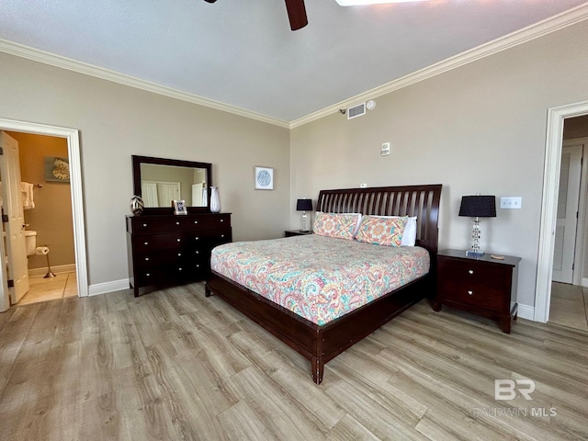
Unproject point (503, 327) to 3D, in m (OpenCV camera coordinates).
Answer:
(2.00, 1.02, 2.30)

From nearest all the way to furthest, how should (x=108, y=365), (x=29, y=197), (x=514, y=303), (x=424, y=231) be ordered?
(x=108, y=365) → (x=514, y=303) → (x=424, y=231) → (x=29, y=197)

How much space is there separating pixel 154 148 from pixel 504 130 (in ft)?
14.9

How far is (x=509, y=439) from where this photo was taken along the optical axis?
1.27 m

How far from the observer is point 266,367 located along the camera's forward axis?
1855 millimetres

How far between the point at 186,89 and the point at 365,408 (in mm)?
4411

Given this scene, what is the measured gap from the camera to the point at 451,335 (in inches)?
89.4

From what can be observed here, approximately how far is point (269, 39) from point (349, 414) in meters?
3.33

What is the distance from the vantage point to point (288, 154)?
538 cm

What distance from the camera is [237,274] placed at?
97.3 inches

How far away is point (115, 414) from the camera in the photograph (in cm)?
143

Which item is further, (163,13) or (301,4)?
(163,13)

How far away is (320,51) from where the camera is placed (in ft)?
9.05

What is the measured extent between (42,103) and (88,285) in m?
2.31

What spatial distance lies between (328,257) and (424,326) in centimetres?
124

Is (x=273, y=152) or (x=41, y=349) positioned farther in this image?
(x=273, y=152)

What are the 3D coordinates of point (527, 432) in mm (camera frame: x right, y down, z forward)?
(1278, 1157, 1313)

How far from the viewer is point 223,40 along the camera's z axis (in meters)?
2.58

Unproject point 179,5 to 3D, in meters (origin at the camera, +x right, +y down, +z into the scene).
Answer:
(-1.01, -1.90, 2.12)

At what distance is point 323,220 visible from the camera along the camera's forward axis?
12.9 ft

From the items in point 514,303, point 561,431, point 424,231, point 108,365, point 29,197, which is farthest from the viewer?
point 29,197

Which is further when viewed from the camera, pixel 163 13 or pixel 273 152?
pixel 273 152

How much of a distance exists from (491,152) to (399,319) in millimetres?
2165
